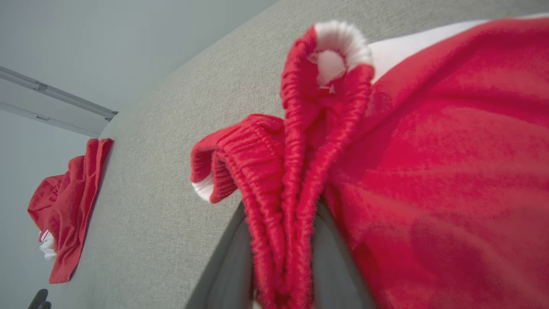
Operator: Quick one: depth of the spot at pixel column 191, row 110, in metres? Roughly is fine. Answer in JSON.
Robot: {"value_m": 0.26}
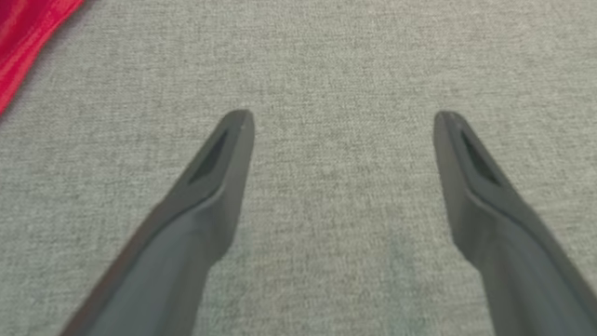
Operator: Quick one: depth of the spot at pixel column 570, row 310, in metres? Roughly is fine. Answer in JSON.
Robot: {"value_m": 0.06}
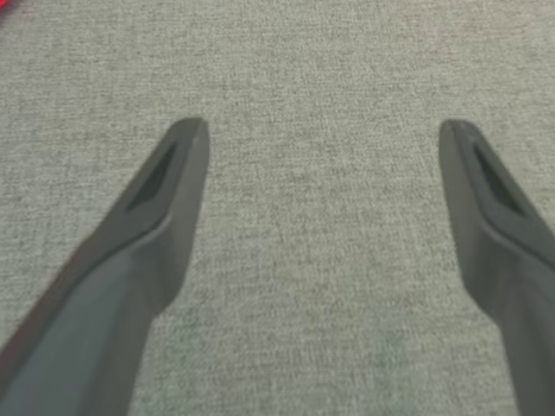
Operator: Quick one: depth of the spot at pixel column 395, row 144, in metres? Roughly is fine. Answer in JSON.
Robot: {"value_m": 0.17}
